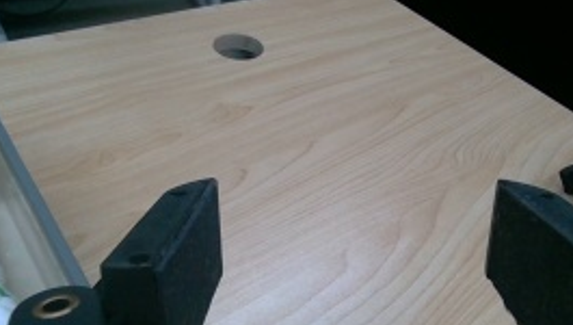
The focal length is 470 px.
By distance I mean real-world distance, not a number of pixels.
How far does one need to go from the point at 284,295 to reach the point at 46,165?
18.5 centimetres

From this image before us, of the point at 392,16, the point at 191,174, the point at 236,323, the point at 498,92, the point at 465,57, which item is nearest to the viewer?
the point at 236,323

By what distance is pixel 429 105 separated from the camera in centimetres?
44.3

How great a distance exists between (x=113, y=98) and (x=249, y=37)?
162 mm

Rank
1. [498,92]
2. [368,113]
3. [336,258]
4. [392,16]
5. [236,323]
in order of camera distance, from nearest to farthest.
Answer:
[236,323]
[336,258]
[368,113]
[498,92]
[392,16]

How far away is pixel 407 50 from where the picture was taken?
51.4 cm

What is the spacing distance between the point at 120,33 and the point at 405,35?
30.5 centimetres

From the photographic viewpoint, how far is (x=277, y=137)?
37.9 cm

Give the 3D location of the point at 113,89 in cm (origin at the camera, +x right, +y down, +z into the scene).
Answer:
(-14.1, -5.9, 39.5)

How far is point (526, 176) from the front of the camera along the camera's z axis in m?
0.385

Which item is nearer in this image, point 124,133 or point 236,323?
point 236,323

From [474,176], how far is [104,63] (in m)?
0.328

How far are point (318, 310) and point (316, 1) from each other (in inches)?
16.20

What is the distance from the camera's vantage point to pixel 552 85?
893mm

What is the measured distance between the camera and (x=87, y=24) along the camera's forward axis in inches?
66.90

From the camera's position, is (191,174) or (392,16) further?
(392,16)

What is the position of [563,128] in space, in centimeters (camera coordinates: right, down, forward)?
(27.1, -3.3, 44.6)

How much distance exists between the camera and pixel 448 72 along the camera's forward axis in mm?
493

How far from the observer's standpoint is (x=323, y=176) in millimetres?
353

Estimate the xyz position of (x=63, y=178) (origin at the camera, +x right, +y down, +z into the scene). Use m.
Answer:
(-0.147, 0.011, 0.319)

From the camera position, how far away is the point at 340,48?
1.630 feet

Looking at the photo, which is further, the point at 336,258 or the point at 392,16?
the point at 392,16
